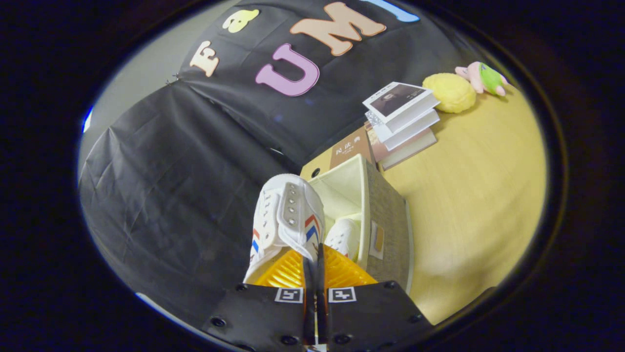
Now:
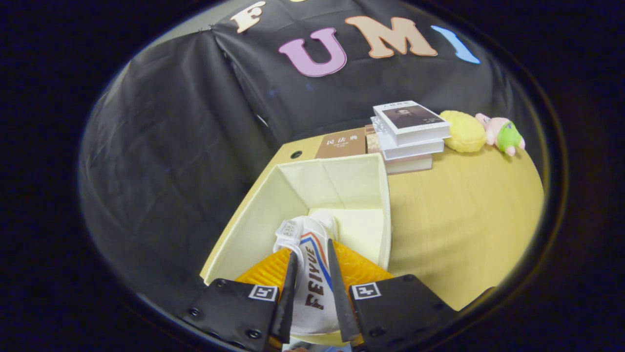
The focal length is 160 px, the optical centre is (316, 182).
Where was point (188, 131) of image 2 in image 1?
[212, 180]
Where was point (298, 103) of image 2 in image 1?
[300, 124]
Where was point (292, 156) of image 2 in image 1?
[312, 175]
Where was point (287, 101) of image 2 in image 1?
[290, 126]
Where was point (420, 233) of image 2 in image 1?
[444, 214]
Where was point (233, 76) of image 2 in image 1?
[230, 120]
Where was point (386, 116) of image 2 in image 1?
[374, 107]
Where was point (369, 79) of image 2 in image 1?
[347, 78]
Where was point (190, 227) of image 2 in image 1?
[243, 261]
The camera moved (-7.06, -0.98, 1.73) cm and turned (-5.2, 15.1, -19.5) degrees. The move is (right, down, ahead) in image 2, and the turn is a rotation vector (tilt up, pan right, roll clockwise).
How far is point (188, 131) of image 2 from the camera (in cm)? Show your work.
In image 1: (212, 180)
Lens distortion: too large to triangulate
Depth ~ 52.6 cm
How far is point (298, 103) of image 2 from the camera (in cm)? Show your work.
In image 1: (300, 124)
Lens distortion: too large to triangulate
Depth ~ 83.4 cm
